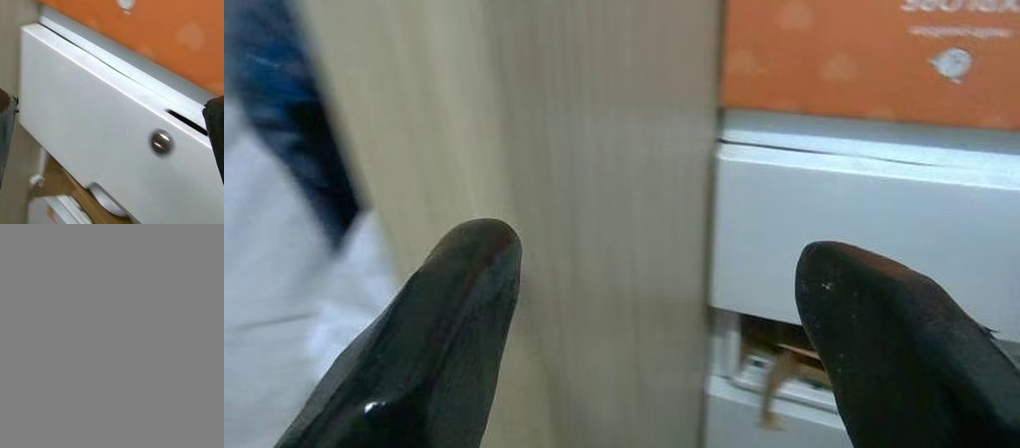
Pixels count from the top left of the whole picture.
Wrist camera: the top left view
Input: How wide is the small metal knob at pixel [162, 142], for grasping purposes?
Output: 1.9 cm.
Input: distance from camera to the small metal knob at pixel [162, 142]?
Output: 22.8 cm.
